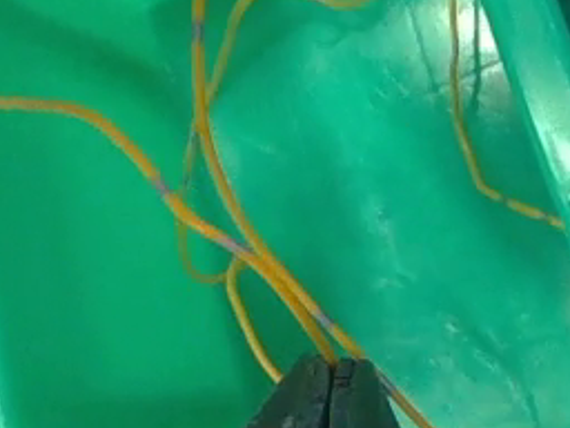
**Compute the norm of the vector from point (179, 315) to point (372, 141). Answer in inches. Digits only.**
2.4

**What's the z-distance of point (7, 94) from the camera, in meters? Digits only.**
0.203

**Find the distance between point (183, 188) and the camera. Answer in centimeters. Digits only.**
24.8

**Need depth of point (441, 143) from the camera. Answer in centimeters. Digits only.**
22.4

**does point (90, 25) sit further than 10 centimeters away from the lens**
yes

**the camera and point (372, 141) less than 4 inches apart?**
no

